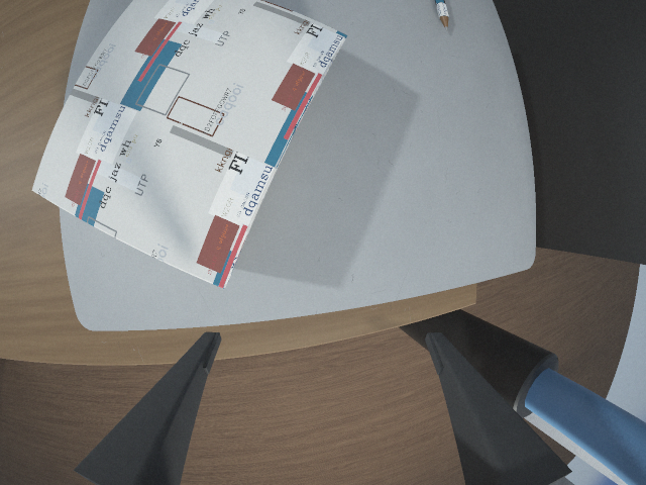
**What distance is the box near (186,125) from the camera at (cm)? Digits only.**
10.5

**What distance is the point at (417,393) from the camera at (cm)? Digits only.**
114.6

**What distance is the point at (312,214) from the camera at (cm)? Digits only.**
17.0

**What distance is the point at (207,463) from the camera at (cm)? Digits only.**
95.2

**What distance is the point at (509,315) from the camera at (cm)? Digits only.**
124.0

**What distance is the point at (82,137) from the camera at (cm)? Digits only.**
9.2

